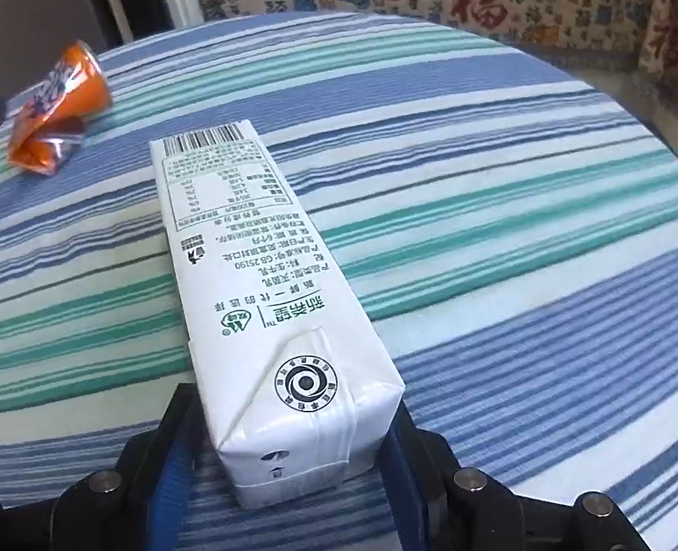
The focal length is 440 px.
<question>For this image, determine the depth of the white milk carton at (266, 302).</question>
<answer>0.098m</answer>
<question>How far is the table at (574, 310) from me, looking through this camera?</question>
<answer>0.135m</answer>
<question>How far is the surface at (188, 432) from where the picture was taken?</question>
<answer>0.096m</answer>
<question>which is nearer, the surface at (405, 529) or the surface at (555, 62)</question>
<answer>the surface at (405, 529)</answer>
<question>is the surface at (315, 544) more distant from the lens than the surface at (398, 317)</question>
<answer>nope</answer>
